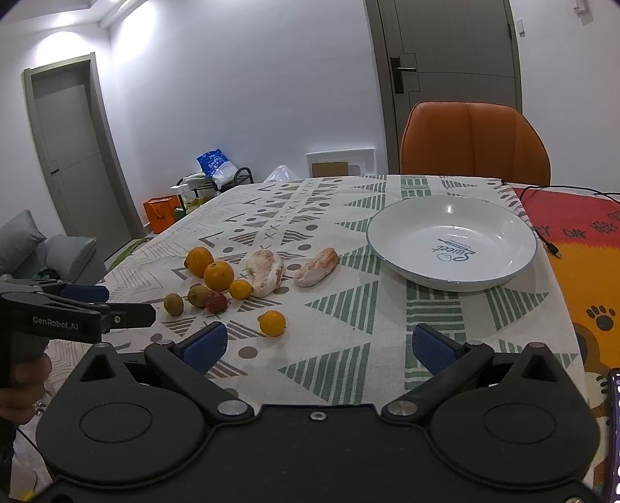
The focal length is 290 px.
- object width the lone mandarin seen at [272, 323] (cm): 3
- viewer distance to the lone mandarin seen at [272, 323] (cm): 26
